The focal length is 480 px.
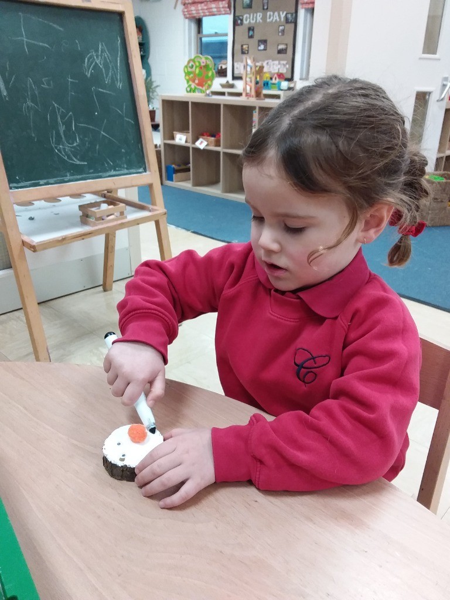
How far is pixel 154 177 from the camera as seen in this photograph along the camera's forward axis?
2010 mm

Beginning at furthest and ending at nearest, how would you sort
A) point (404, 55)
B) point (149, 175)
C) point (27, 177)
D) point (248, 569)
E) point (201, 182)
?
point (201, 182) > point (404, 55) > point (149, 175) > point (27, 177) > point (248, 569)

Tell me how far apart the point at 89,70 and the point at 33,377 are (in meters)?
1.45

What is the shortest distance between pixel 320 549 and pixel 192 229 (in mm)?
3105

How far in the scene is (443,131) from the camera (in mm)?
4082

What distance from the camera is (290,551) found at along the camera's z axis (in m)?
0.46

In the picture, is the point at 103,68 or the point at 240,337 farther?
the point at 103,68

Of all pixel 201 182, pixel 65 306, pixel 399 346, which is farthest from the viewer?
pixel 201 182

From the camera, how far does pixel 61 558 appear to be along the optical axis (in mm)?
452

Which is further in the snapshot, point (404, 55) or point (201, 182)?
point (201, 182)

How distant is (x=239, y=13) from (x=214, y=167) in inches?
71.9

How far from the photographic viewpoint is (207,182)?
494 centimetres

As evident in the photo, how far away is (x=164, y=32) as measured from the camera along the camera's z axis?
6.30m

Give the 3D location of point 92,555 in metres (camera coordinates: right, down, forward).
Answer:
(-0.13, 0.25, 0.46)

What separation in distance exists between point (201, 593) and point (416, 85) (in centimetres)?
402

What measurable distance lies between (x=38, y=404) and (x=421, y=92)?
398 centimetres

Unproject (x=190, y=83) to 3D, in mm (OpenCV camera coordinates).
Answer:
(-346, -2185, 4797)

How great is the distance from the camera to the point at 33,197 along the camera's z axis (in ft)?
5.40

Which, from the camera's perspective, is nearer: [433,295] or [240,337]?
[240,337]

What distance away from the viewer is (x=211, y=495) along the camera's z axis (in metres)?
0.53

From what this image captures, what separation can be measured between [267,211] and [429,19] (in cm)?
395

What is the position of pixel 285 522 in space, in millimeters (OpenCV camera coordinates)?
(63, 232, 496)

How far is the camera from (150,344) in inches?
27.9
